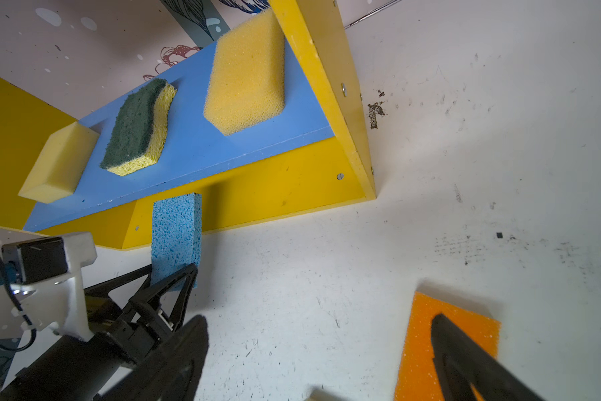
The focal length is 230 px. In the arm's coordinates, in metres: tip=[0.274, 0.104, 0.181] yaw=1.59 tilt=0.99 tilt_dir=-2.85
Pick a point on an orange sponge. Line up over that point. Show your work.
Orange sponge: at (417, 383)
Spot straight below the gripper: (381, 323)
Offset right in the picture ≈ 0.027 m
Offset up in the picture ≈ -0.043 m
Picture right, in the arm's axes = (cos(yaw), sin(yaw)) = (cos(1.59), sin(1.59)) = (-0.019, 1.000)
Picture up, in the arm's axes = (-sin(yaw), cos(yaw)) = (-1.000, -0.019)
Move = offset right × picture right + offset up × picture up = 0.027 × (-0.019, 1.000) + (-0.043) × (-1.000, -0.019) = (0.042, 0.028) m
Target = tip + move = (0.274, 0.104) + (0.042, 0.028) = (0.316, 0.132) m
Length of the move = √(0.042² + 0.028²) = 0.050 m
Lined up before moving (within 0.02 m)? 0.050 ≥ 0.02, so no
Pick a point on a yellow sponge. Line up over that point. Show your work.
Yellow sponge: at (245, 94)
Spot straight below the gripper: (381, 323)
Offset right in the picture ≈ -0.066 m
Offset up in the picture ≈ 0.157 m
Picture right, in the arm's axes = (cos(yaw), sin(yaw)) = (cos(1.59), sin(1.59)) = (-0.019, 1.000)
Picture up, in the arm's axes = (-sin(yaw), cos(yaw)) = (-1.000, -0.019)
Move = offset right × picture right + offset up × picture up = -0.066 × (-0.019, 1.000) + 0.157 × (-1.000, -0.019) = (-0.156, -0.069) m
Target = tip + move = (0.274, 0.104) + (-0.156, -0.069) = (0.118, 0.035) m
Length of the move = √((-0.156)² + (-0.069)²) = 0.171 m
Lined up before moving (within 0.02 m)? 0.171 ≥ 0.02, so no
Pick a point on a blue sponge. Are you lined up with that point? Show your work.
Blue sponge: at (177, 226)
Spot straight below the gripper: (381, 323)
Offset right in the picture ≈ -0.252 m
Offset up in the picture ≈ 0.109 m
Picture right, in the arm's axes = (cos(yaw), sin(yaw)) = (cos(1.59), sin(1.59)) = (-0.019, 1.000)
Picture up, in the arm's axes = (-sin(yaw), cos(yaw)) = (-1.000, -0.019)
Move = offset right × picture right + offset up × picture up = -0.252 × (-0.019, 1.000) + 0.109 × (-1.000, -0.019) = (-0.104, -0.254) m
Target = tip + move = (0.274, 0.104) + (-0.104, -0.254) = (0.170, -0.150) m
Length of the move = √((-0.104)² + (-0.254)²) = 0.274 m
Lined up (within 0.02 m)? 0.274 ≥ 0.02, so no
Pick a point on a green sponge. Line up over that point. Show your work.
Green sponge: at (139, 134)
Spot straight below the gripper: (381, 323)
Offset right in the picture ≈ -0.214 m
Offset up in the picture ≈ 0.169 m
Picture right, in the arm's axes = (cos(yaw), sin(yaw)) = (cos(1.59), sin(1.59)) = (-0.019, 1.000)
Picture up, in the arm's axes = (-sin(yaw), cos(yaw)) = (-1.000, -0.019)
Move = offset right × picture right + offset up × picture up = -0.214 × (-0.019, 1.000) + 0.169 × (-1.000, -0.019) = (-0.165, -0.217) m
Target = tip + move = (0.274, 0.104) + (-0.165, -0.217) = (0.109, -0.113) m
Length of the move = √((-0.165)² + (-0.217)²) = 0.273 m
Lined up before moving (within 0.02 m)? 0.273 ≥ 0.02, so no
